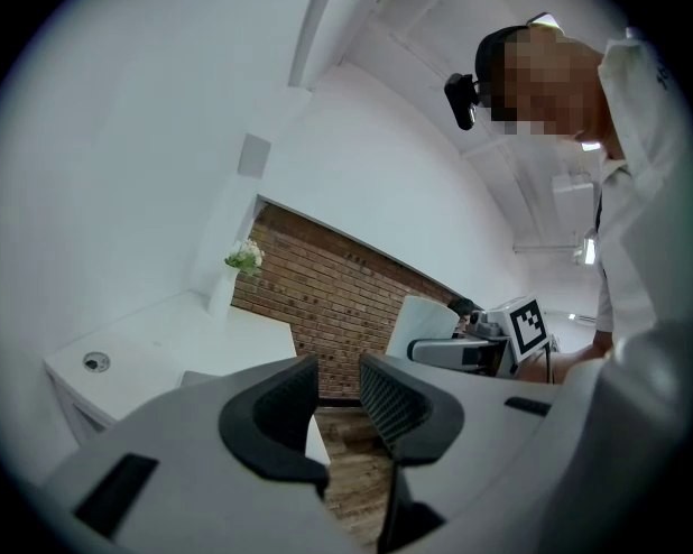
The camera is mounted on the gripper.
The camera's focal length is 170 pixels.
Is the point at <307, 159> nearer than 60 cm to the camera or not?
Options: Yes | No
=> No
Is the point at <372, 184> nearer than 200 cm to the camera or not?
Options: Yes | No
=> Yes
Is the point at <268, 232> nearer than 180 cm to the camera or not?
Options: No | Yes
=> Yes
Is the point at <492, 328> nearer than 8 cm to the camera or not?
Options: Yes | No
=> No
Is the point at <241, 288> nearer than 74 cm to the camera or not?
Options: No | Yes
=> No
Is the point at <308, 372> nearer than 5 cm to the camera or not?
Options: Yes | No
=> No
